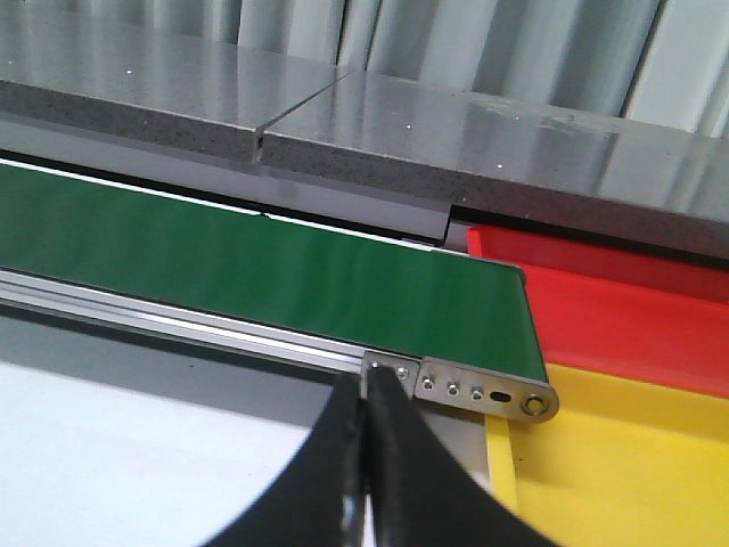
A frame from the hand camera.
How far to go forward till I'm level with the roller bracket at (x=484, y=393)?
The roller bracket at (x=484, y=393) is 17.9 cm ahead.
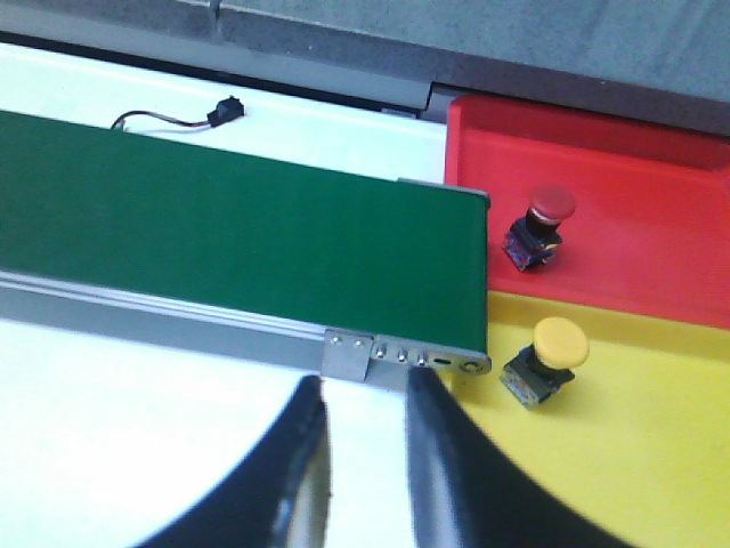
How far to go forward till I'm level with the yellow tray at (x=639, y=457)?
The yellow tray at (x=639, y=457) is 24.0 cm ahead.
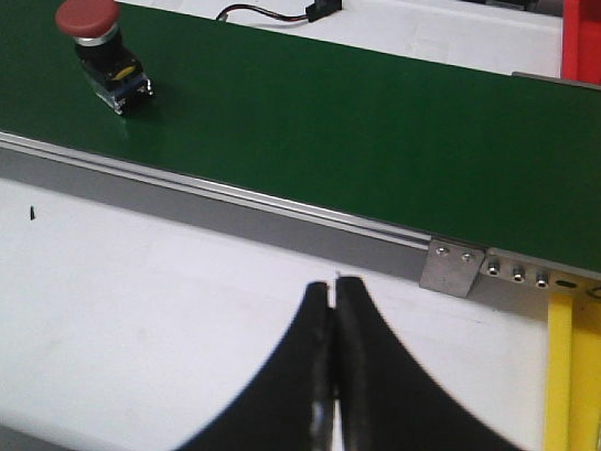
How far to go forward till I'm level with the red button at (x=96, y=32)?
The red button at (x=96, y=32) is 24.7 cm ahead.
